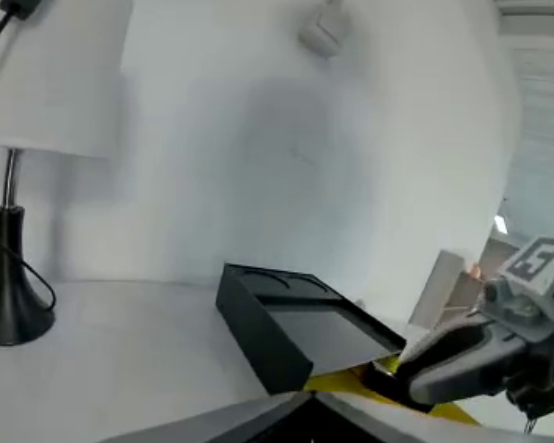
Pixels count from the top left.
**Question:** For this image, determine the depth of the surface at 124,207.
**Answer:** The camera is separated from the surface at 124,207 by 0.378 m.

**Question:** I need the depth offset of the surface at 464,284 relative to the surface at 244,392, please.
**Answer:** From the camera, the surface at 464,284 is more distant than the surface at 244,392 by 0.783 m.

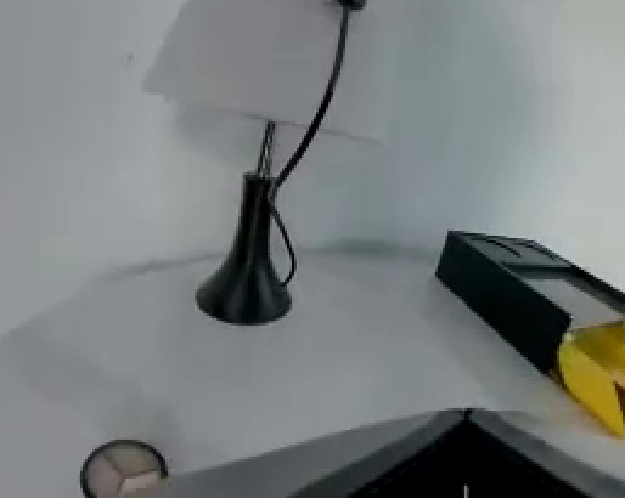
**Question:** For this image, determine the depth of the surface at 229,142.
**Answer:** The camera is separated from the surface at 229,142 by 0.494 m.

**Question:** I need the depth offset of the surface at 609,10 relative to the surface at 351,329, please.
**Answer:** From the camera, the surface at 609,10 is more distant than the surface at 351,329 by 0.106 m.

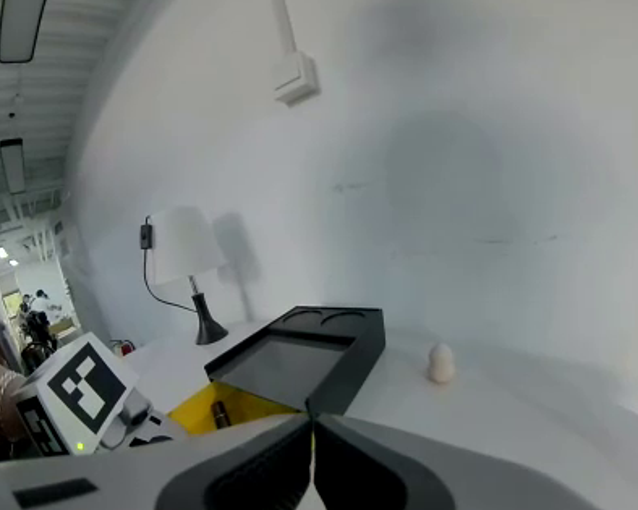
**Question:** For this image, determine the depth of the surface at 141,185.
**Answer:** The camera is separated from the surface at 141,185 by 0.988 m.

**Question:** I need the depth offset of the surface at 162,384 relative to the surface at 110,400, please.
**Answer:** From the camera, the surface at 162,384 is more distant than the surface at 110,400 by 0.292 m.

